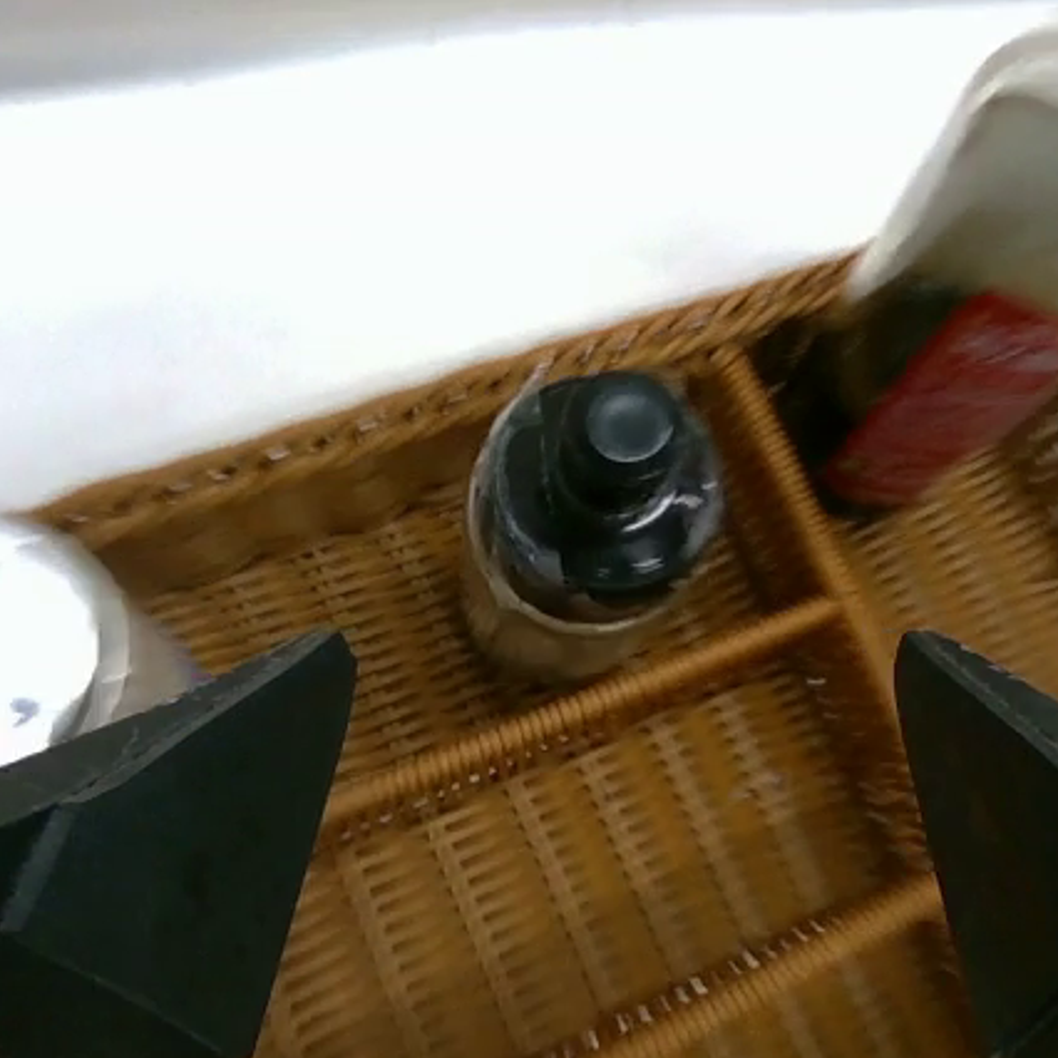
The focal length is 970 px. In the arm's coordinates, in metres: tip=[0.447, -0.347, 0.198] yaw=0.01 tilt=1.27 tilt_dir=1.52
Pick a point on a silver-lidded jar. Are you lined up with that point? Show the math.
Silver-lidded jar: at (13, 646)
Where the gripper would land if lowered vertically: (531, 798)
Error right in the picture: about -0.095 m
Error up in the picture: about 0.003 m
Picture right, in the arm's axes = (cos(yaw), sin(yaw)) = (cos(0.01), sin(0.01)) = (1.000, 0.010)
Picture up, in the arm's axes = (-sin(yaw), cos(yaw)) = (-0.010, 1.000)
Move = error right * picture right + error up * picture up = -0.095 * (1.000, 0.010) + 0.003 * (-0.010, 1.000) = (-0.095, 0.002) m
New position = tip + move = (0.447, -0.347) + (-0.095, 0.002) = (0.352, -0.345) m
Distance to move = sqrt((-0.095)^2 + 0.002^2) = 0.095 m
Lined up (within 0.02 m)? 0.095 >= 0.02, so no
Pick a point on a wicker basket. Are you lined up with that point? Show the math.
Wicker basket: at (637, 900)
Where the gripper would land if lowered vertically: (531, 798)
Error right in the picture: about 0.035 m
Error up in the picture: about -0.030 m
Picture right, in the arm's axes = (cos(yaw), sin(yaw)) = (cos(0.01), sin(0.01)) = (1.000, 0.010)
Picture up, in the arm's axes = (-sin(yaw), cos(yaw)) = (-0.010, 1.000)
Move = error right * picture right + error up * picture up = 0.035 * (1.000, 0.010) + (-0.030) * (-0.010, 1.000) = (0.035, -0.030) m
New position = tip + move = (0.447, -0.347) + (0.035, -0.030) = (0.482, -0.377) m
Distance to move = sqrt(0.035^2 + (-0.030)^2) = 0.046 m
Lined up (within 0.02 m)? 0.046 >= 0.02, so no
